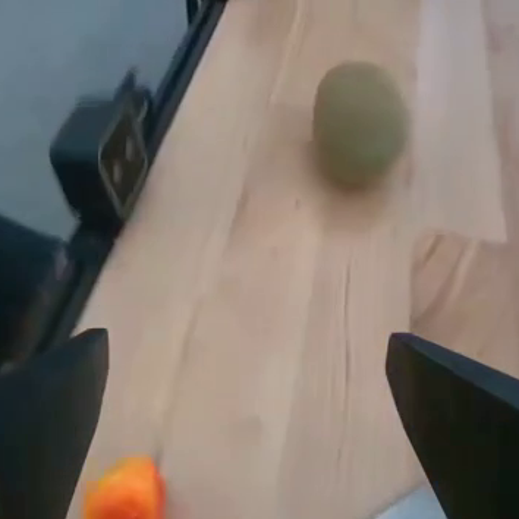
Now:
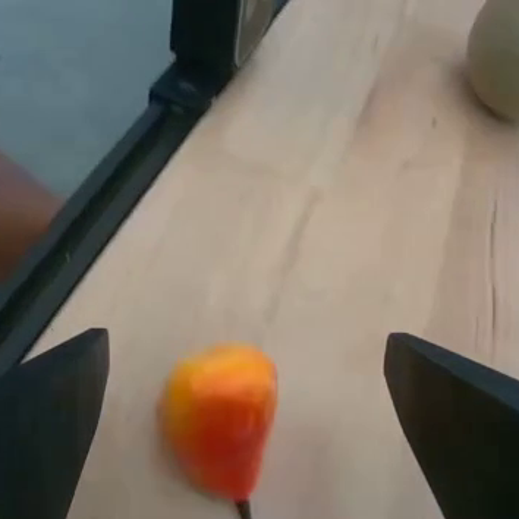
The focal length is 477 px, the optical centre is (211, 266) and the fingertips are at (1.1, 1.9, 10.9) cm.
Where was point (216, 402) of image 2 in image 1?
[106, 510]
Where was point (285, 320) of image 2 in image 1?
[182, 410]
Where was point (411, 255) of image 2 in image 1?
[279, 331]
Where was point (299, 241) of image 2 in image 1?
[190, 344]
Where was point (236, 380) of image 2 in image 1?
[119, 491]
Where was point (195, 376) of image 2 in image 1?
[94, 492]
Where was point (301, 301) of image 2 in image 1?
[194, 390]
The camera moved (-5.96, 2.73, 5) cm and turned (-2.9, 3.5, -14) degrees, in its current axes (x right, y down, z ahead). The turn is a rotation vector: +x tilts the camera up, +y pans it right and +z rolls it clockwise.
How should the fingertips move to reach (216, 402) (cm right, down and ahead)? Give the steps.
Same point in image 1: (106, 510)
Lens distortion: small
Without the rotation = (106, 510) rotated by (2.9, -3.5, 14) degrees = (25, 449)
Shift in x = 25 - 216 = -191 px
Pixels from centre = 25 - 211 = -186 px
Depth = (focal length * move right - pixels from centre * move ahead) / shift = (477 * (-5.96) - (-186) * 5) / (-191) = (-2842.92 - (-930)) / (-191) = -1912.92 / (-191) = 10.0 cm
Right of the camera = (x - centre x) * depth / focal length = (216 - 211) * 10.0 / 477 = 0.1 cm
Down from the camera = (y - centre y) * depth / focal length = (402 - 266) * 10.0 / 477 = 2.9 cm
Offset = (right, down, depth) - fingertips = (0.1, 2.9, 10.0) - (1.1, 1.9, 10.9) = (-1.0, 1.0, -0.9) cm
If I closed now, would that point be between the fingertips? yes
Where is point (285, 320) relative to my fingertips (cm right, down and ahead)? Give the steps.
Same point in image 1: (182, 410)
Lens distortion: small
Without the rotation = (182, 410) rotated by (2.9, -3.5, 14) degrees = (123, 371)
Shift in x = 123 - 285 = -162 px
Pixels from centre = 123 - 211 = -88 px
Depth = (focal length * move right - pixels from centre * move ahead) / shift = (477 * (-5.96) - (-88) * 5) / (-162) = (-2842.92 - (-440)) / (-162) = -2402.92 / (-162) = 14.8 cm
Right of the camera = (x - centre x) * depth / focal length = (285 - 211) * 14.8 / 477 = 2.3 cm
Down from the camera = (y - centre y) * depth / focal length = (320 - 266) * 14.8 / 477 = 1.7 cm
Offset = (right, down, depth) - fingertips = (2.3, 1.7, 14.8) - (1.1, 1.9, 10.9) = (1.2, -0.2, 3.9) cm
If I closed now, would that point be between the fingertips? no
